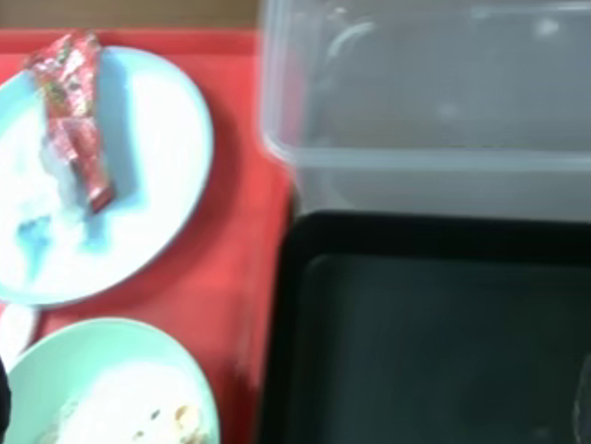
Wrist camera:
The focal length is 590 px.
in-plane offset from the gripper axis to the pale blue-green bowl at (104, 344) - 3.8in left; 5.4in down
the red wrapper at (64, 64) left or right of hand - left
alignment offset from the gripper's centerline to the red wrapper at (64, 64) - 6.2in left; 1.4in down
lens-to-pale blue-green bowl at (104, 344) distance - 11.8in
